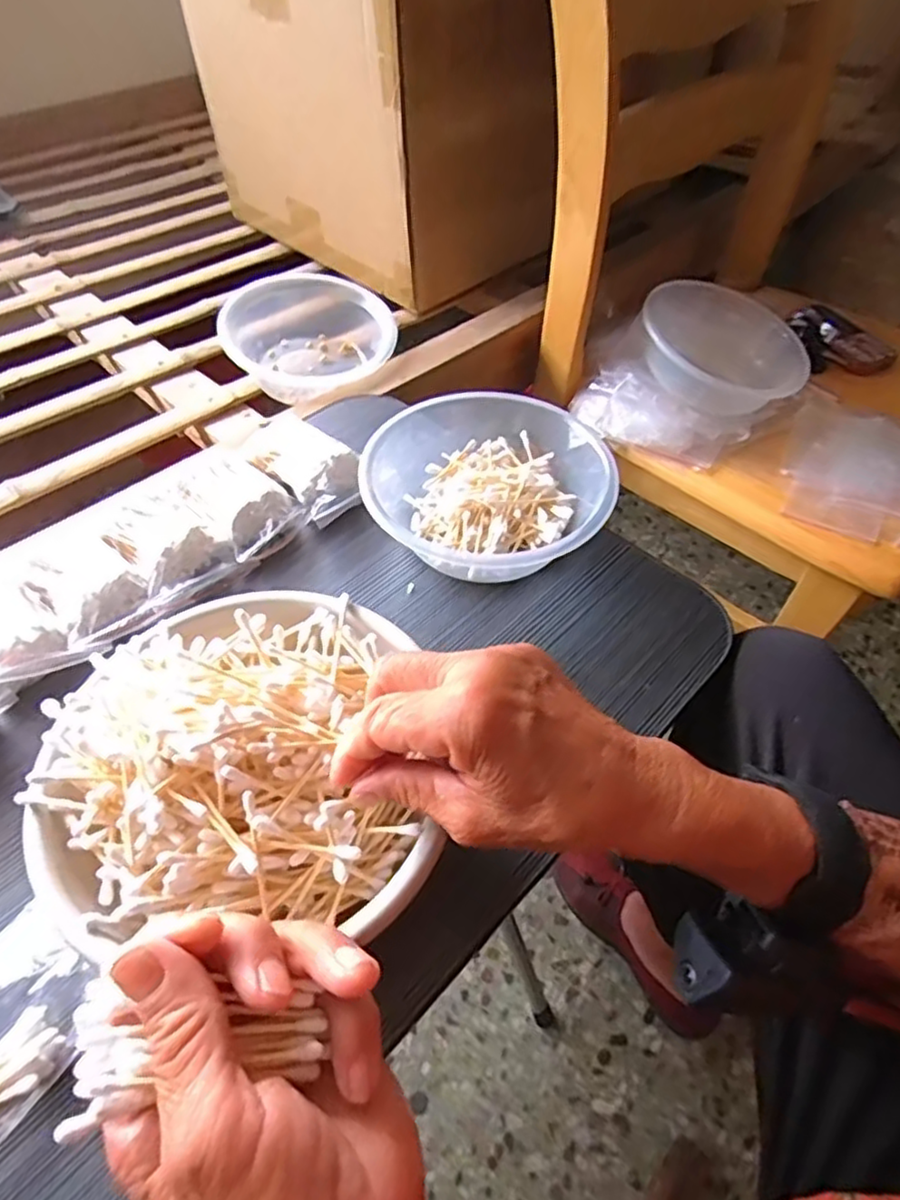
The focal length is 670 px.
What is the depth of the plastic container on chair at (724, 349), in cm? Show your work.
Opposite edges: (644, 358), (809, 358)
Actual size ≈ 16.8 cm
Apparent size = 809 - 644 = 165 px
Depth = focal length * actual size / apparent size = 670 * 16.8 / 165 = 68.2 cm
